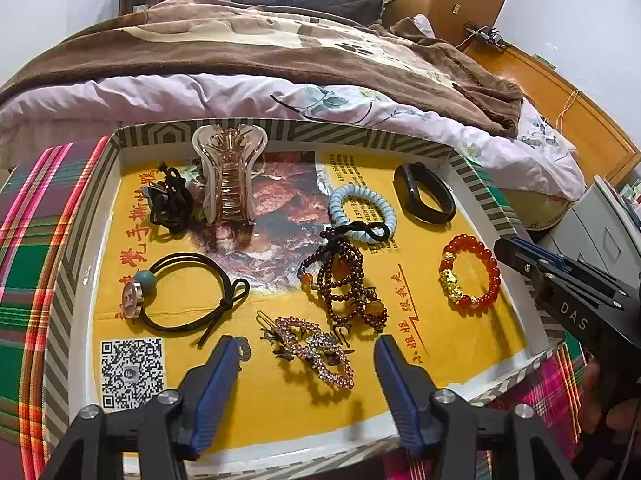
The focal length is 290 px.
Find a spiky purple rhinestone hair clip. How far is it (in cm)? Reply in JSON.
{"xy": [312, 350], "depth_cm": 14.2}
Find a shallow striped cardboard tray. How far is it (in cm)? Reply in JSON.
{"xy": [80, 238], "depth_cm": 12.5}
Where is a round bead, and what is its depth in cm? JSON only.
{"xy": [145, 282], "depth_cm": 13.4}
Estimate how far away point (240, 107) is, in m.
0.423
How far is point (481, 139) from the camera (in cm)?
57.4
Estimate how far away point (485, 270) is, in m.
0.214
